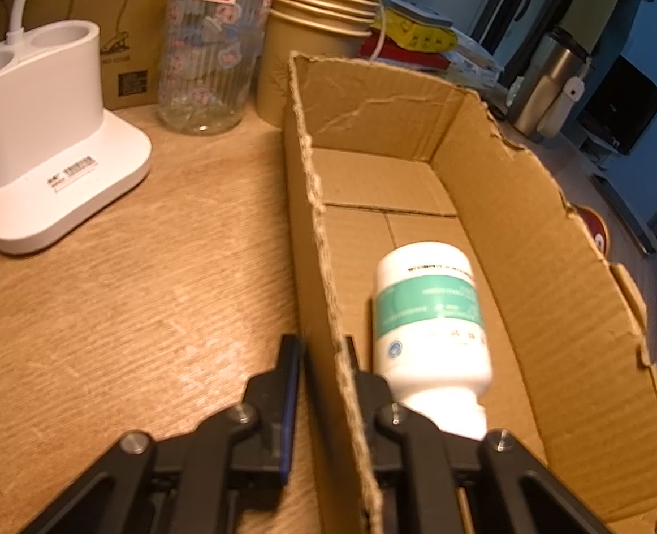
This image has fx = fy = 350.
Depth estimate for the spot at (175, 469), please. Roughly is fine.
Approximately 6 centimetres
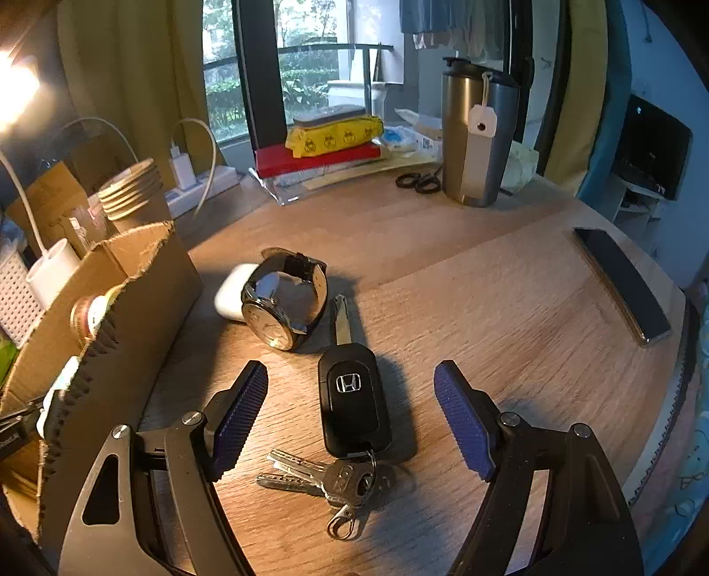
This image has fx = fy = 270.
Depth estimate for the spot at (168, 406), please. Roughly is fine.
Approximately 15 centimetres
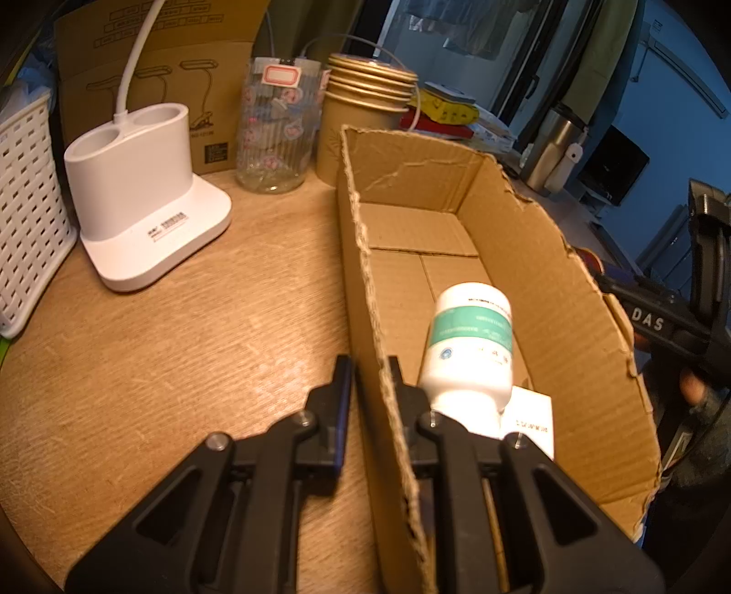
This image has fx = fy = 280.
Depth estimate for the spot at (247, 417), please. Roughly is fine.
Approximately 11 centimetres
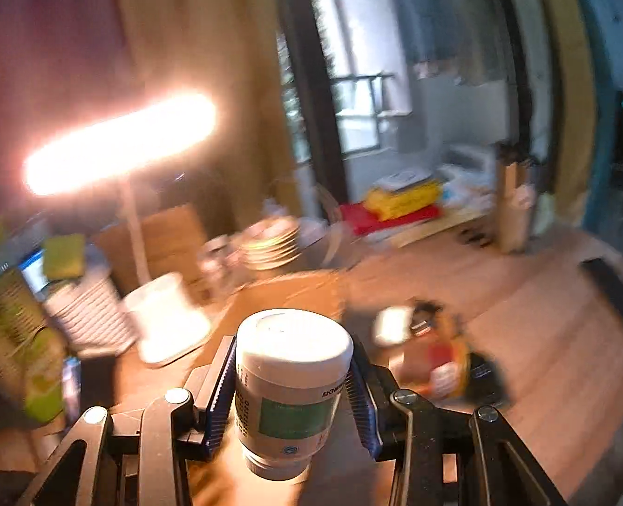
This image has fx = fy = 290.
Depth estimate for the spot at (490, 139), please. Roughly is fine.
Approximately 192 centimetres
